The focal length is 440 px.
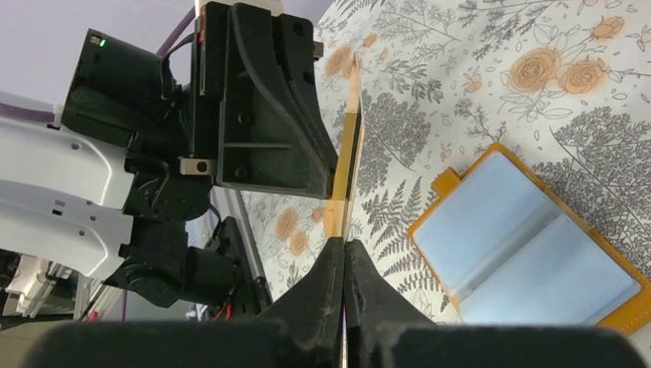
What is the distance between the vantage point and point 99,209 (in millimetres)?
420

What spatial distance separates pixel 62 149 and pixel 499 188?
1.013 ft

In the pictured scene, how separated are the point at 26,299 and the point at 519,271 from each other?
4.507 feet

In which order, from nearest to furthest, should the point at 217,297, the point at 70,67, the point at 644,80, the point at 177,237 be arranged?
the point at 644,80
the point at 177,237
the point at 217,297
the point at 70,67

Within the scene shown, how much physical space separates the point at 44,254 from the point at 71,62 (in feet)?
1.093

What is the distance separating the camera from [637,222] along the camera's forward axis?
9.47 inches

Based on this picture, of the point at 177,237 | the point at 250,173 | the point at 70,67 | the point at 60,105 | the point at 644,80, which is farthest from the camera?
the point at 70,67

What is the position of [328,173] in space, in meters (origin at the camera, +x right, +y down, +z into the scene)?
(0.002, -0.004, 0.190)

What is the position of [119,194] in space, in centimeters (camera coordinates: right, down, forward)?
(-15.5, 0.8, 33.6)

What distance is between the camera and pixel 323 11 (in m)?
0.676

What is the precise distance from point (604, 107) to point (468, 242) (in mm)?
128

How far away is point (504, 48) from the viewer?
363 mm

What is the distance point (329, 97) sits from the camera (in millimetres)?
542

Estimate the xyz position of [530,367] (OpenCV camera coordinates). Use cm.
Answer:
(1.5, 1.3, 3.0)

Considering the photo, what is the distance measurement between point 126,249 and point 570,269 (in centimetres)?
37.8

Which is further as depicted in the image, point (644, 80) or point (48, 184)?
point (48, 184)

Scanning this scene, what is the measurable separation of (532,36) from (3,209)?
456 mm

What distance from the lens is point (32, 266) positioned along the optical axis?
121.7 centimetres

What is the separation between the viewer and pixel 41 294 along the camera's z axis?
123.6 cm

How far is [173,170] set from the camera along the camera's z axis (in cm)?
33.3

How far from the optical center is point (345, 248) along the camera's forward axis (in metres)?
0.131

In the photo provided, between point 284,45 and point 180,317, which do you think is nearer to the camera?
point 284,45

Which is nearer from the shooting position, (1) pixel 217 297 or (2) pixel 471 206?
(2) pixel 471 206
